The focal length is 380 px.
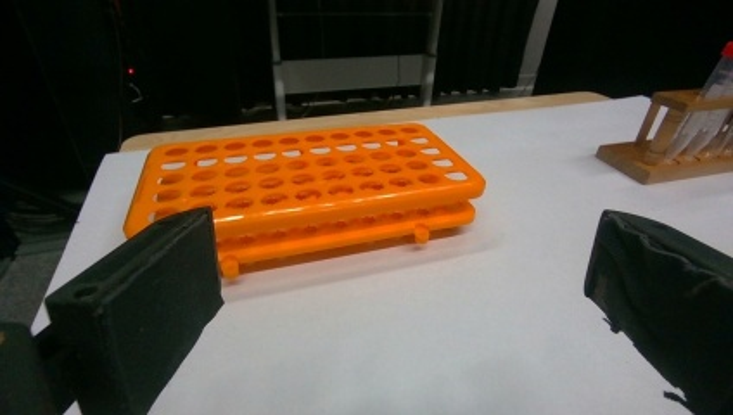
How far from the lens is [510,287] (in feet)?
0.85

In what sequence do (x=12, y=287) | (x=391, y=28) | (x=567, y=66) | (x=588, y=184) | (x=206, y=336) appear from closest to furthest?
1. (x=206, y=336)
2. (x=588, y=184)
3. (x=12, y=287)
4. (x=567, y=66)
5. (x=391, y=28)

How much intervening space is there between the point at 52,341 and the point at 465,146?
43.5 centimetres

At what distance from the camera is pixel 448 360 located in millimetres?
209

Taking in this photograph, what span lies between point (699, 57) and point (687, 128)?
0.87 meters

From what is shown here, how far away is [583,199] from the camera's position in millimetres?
356

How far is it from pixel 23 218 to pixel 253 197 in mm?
1476

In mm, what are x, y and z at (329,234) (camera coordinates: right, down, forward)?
(-26, 18, 263)

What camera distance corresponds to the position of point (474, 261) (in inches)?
10.97

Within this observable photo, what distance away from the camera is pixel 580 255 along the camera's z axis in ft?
0.95

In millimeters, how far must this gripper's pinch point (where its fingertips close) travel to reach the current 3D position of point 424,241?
168

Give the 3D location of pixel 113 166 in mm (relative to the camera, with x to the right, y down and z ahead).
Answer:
(-254, -41, 373)

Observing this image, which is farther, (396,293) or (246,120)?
(246,120)

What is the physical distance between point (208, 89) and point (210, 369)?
1712mm

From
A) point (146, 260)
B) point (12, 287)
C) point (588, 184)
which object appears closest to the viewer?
point (146, 260)

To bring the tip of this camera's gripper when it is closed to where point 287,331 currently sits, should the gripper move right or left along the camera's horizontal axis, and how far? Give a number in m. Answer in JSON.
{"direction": "left", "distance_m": 0.056}

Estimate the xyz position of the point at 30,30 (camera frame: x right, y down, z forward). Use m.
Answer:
(-0.909, -0.481, 1.010)

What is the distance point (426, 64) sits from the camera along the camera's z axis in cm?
185.9

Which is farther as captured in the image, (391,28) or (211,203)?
(391,28)

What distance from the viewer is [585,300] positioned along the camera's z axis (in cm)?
25.1

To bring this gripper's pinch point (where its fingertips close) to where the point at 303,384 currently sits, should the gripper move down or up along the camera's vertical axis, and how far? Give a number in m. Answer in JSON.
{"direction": "down", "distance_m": 0.084}

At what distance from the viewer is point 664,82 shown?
41.92 inches

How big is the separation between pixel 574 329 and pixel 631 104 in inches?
21.11

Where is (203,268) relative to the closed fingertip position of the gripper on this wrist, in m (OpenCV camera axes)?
(-0.045, 0.006, -0.032)

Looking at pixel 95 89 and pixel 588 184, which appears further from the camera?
pixel 95 89

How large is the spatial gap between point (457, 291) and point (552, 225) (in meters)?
0.12

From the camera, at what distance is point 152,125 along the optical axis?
1724 mm
